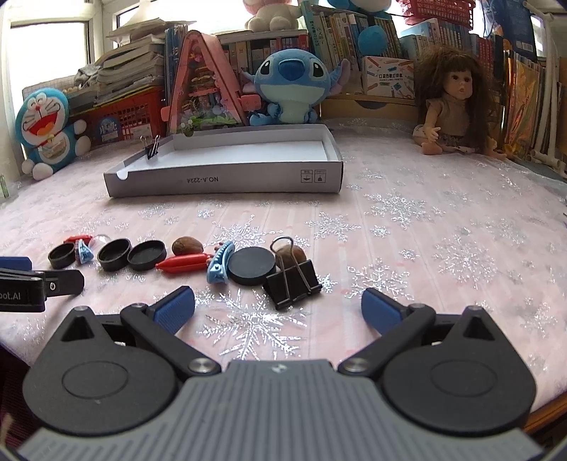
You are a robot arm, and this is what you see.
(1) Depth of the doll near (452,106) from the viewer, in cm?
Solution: It's roughly 41.0 centimeters from the lens.
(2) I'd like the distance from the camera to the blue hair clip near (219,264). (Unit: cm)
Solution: Roughly 17.1 centimeters from the viewpoint.
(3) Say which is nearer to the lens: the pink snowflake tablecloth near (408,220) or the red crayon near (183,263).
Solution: That would be the red crayon.
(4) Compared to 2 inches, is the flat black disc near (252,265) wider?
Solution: No
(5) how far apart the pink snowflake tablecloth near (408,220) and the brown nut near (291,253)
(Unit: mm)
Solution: My estimate is 131 millimeters.
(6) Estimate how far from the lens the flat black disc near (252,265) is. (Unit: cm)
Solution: 17.8 centimeters, roughly.
